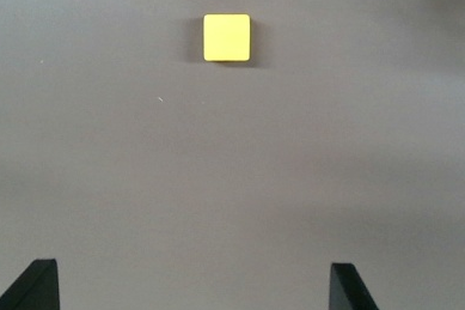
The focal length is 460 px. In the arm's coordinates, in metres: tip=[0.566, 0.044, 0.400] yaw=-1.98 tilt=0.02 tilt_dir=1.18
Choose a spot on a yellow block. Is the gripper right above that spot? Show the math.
Yellow block: at (227, 31)
Spot straight below the gripper: (222, 116)
Error right in the picture ≈ 0.009 m
Error up in the picture ≈ 0.101 m
Picture right, in the arm's axes = (cos(yaw), sin(yaw)) = (cos(-1.98), sin(-1.98)) = (-0.398, -0.917)
Picture up, in the arm's axes = (-sin(yaw), cos(yaw)) = (0.917, -0.398)
Move = error right * picture right + error up * picture up = 0.009 * (-0.398, -0.917) + 0.101 * (0.917, -0.398) = (0.089, -0.048) m
New position = tip + move = (0.566, 0.044) + (0.089, -0.048) = (0.655, -0.004) m
Distance to move = sqrt(0.089^2 + (-0.048)^2) = 0.101 m
Lined up (within 0.02 m)? 0.101 >= 0.02, so no
